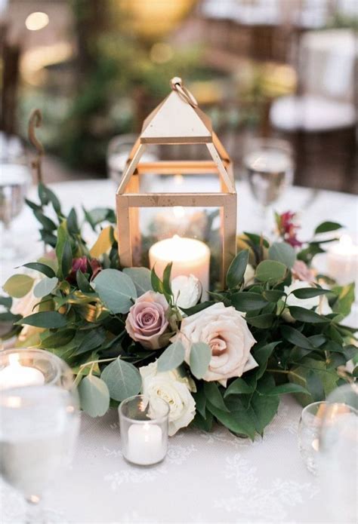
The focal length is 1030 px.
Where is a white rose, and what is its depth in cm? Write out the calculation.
Location: (220, 341)
Edges: (198, 312), (244, 372)
Size in pixels = √((244 − 198)² + (372 − 312)²) = 76 px
Actual size ≈ 8.0 cm
Depth = focal length × actual size / size in pixels = 1030 × 8.0 / 76 = 108.4 cm
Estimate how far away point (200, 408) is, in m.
1.108
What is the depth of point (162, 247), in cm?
122.8
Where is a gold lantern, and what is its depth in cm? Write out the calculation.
Location: (175, 131)
Edges: (139, 264), (180, 78)
Size in pixels = √((180 − 139)² + (264 − 78)²) = 190 px
Actual size ≈ 21.9 cm
Depth = focal length × actual size / size in pixels = 1030 × 21.9 / 190 = 118.7 cm
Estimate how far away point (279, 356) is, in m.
1.162
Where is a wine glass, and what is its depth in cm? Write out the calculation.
Location: (268, 172)
Edges: (265, 231), (270, 139)
Size in pixels = √((270 − 265)² + (231 − 139)²) = 92 px
Actual size ≈ 14.8 cm
Depth = focal length × actual size / size in pixels = 1030 × 14.8 / 92 = 165.7 cm
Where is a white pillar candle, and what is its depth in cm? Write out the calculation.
Location: (182, 258)
Edges: (151, 246), (208, 270)
Size in pixels = √((208 − 151)² + (270 − 246)²) = 62 px
Actual size ≈ 7.3 cm
Depth = focal length × actual size / size in pixels = 1030 × 7.3 / 62 = 121.3 cm
